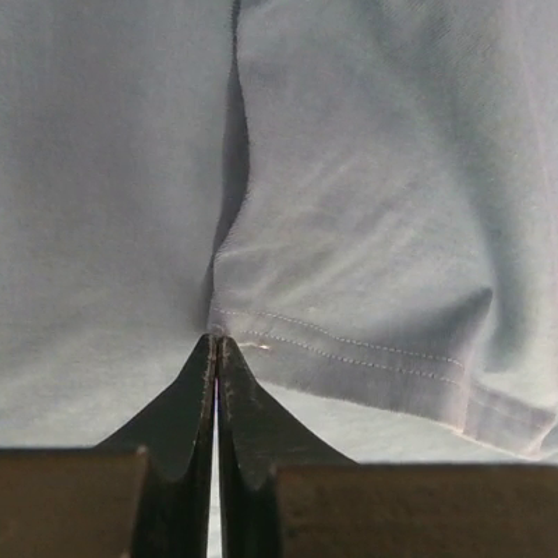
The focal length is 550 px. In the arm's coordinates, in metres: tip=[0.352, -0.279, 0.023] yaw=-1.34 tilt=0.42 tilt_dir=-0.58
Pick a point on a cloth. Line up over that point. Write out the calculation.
Cloth: at (57, 158)
Going straight down, the gripper lands at: (208, 335)
Gap right in the picture ~ -0.033 m
Gap up in the picture ~ 0.057 m
Picture right, in the arm's axes = (cos(yaw), sin(yaw)) = (cos(-1.34), sin(-1.34)) = (0.229, -0.973)
Picture up, in the arm's axes = (-sin(yaw), cos(yaw)) = (0.973, 0.229)
Move = gap right * picture right + gap up * picture up = -0.033 * (0.229, -0.973) + 0.057 * (0.973, 0.229) = (0.048, 0.045) m
Target = tip + move = (0.352, -0.279) + (0.048, 0.045) = (0.400, -0.234) m
Length of the move = sqrt(0.048**2 + 0.045**2) = 0.066 m
Lined up already (within 0.02 m)? 0.066 >= 0.02, so no
